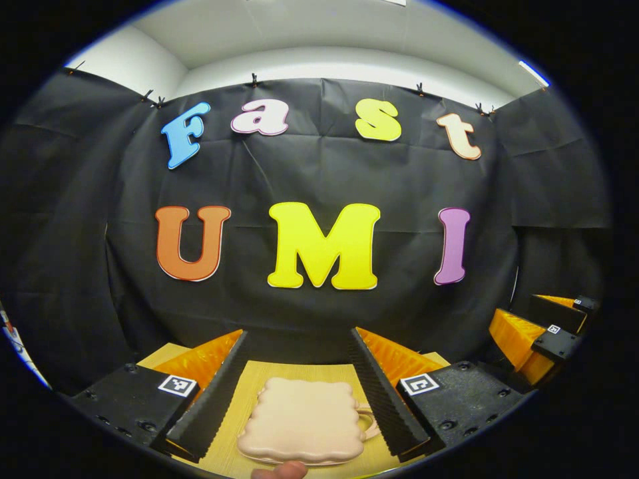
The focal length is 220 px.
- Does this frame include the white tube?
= No
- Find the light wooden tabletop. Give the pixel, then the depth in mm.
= (251,379), 482 millimeters
